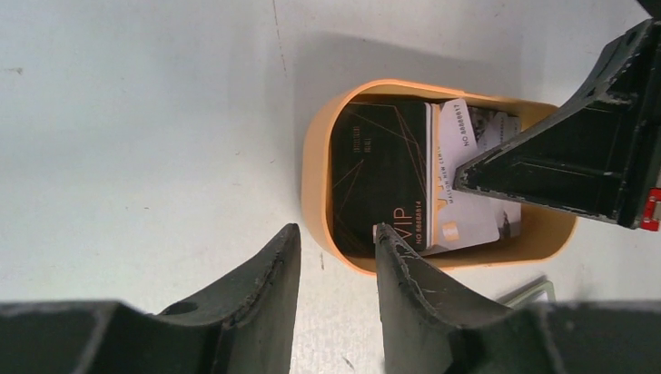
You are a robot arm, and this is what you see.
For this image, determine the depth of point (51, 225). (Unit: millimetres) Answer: 183 millimetres.
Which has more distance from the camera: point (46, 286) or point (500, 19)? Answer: Point (500, 19).
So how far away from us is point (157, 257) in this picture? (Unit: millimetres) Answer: 201 millimetres.
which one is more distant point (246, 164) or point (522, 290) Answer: Point (522, 290).
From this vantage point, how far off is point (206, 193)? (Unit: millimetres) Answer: 208 millimetres.
